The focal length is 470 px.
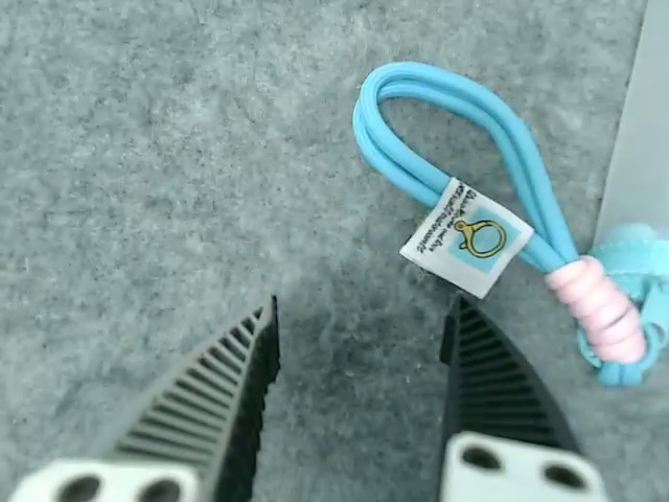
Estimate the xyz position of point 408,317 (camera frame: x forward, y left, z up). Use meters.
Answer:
(0.142, -0.022, -0.019)

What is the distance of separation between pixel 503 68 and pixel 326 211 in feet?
0.250

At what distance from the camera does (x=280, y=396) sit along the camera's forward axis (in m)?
0.137

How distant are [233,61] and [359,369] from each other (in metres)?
0.106

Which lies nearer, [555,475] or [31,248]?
[555,475]

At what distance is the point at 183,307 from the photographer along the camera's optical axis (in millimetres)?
141

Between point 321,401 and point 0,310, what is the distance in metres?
0.098

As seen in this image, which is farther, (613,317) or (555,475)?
(613,317)

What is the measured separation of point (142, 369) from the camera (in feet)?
0.453

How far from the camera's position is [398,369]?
0.138m

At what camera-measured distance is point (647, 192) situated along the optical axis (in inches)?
5.85

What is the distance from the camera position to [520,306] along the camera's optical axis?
0.467 feet

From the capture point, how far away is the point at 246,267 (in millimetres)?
143

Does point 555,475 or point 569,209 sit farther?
point 569,209

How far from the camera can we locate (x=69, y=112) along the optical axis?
0.150 meters

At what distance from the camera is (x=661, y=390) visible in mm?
138

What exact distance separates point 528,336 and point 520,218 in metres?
0.036

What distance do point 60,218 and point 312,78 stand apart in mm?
90

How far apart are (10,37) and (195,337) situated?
4.60 inches

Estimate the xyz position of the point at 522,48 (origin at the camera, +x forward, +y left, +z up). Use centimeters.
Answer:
(15.8, -6.3, 6.9)

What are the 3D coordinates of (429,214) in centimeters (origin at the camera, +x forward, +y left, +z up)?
(14.2, -2.9, 1.2)
